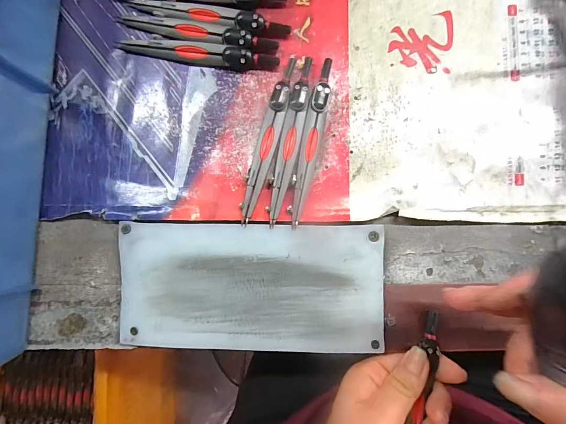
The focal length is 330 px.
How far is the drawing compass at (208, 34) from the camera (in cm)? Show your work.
Endpoints: (117, 19), (279, 44)
Actual span ≈ 12.8 cm
Apparent span = √((279 - 117)² + (44 - 19)²) = 164 px
Depth = focal length × actual span / apparent span = 330 × 12.8 / 164 = 25.8 cm
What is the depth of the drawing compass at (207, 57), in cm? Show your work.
Endpoints: (116, 44), (279, 64)
Actual span ≈ 12.9 cm
Apparent span = √((279 - 116)² + (64 - 44)²) = 164 px
Depth = focal length × actual span / apparent span = 330 × 12.9 / 164 = 26.0 cm
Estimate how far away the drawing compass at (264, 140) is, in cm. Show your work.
Endpoints: (290, 58), (245, 224)
Actual span ≈ 13.2 cm
Apparent span = √((290 - 245)² + (224 - 58)²) = 172 px
Depth = focal length × actual span / apparent span = 330 × 13.2 / 172 = 25.3 cm
